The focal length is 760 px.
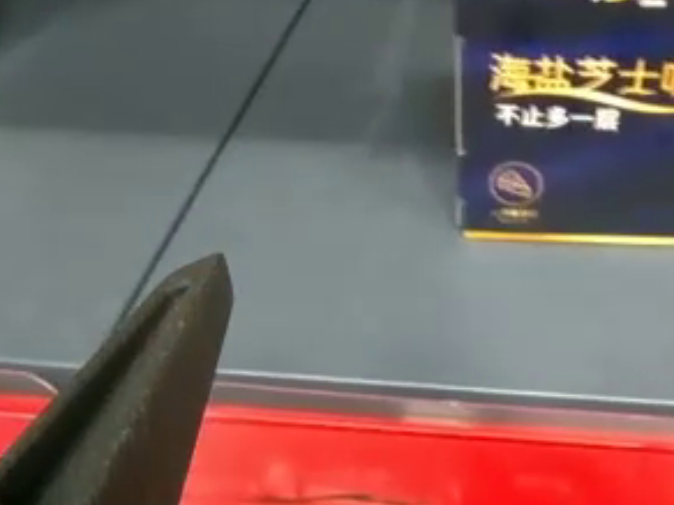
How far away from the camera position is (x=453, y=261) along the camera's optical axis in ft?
0.802

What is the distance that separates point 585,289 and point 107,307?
14.9cm

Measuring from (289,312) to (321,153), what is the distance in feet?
0.303

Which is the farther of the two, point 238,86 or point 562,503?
point 238,86

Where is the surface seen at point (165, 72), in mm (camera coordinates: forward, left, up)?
(377, 77, 83)

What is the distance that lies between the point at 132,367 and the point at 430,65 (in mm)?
282

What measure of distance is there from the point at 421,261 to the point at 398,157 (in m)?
0.066

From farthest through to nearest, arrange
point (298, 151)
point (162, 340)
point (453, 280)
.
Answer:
point (298, 151)
point (453, 280)
point (162, 340)

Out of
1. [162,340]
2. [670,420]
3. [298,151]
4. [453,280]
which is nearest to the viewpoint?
[162,340]

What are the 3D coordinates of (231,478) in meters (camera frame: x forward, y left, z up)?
(0.218, 0.029, -0.064)

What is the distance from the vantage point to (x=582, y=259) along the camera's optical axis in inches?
9.22

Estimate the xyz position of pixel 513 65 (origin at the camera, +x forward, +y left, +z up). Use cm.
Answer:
(20.8, -5.0, 5.2)

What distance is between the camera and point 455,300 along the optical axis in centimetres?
22.9

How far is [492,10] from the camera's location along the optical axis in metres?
0.201

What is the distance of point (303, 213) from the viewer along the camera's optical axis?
278 mm

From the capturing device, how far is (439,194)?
275mm

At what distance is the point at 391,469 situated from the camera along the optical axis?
8.01 inches

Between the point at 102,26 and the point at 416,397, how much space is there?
30.2 centimetres

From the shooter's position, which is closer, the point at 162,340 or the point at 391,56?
the point at 162,340

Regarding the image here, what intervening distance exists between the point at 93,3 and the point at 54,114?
11.3 cm

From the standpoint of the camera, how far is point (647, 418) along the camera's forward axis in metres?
0.184

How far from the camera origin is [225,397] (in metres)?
0.213

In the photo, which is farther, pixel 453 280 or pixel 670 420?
pixel 453 280
